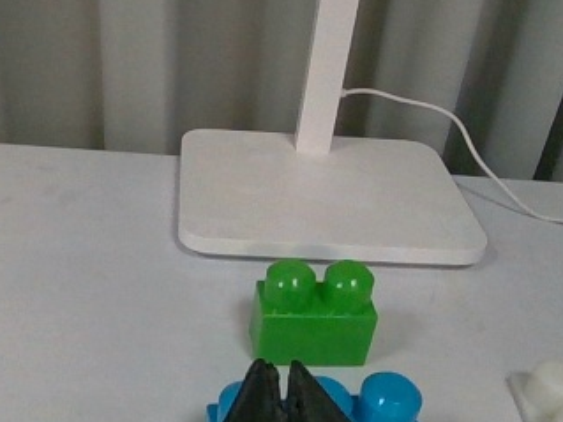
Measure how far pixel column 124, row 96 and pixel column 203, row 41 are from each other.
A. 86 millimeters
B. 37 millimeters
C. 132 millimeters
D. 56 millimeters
A
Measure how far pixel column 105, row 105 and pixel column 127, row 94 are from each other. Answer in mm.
27 millimeters.
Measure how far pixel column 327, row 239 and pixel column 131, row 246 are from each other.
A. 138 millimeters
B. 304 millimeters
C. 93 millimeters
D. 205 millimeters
A
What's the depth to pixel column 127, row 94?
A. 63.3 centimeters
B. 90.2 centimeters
A
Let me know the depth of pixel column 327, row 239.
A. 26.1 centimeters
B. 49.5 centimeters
B
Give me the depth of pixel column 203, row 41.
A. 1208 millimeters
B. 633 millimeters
B
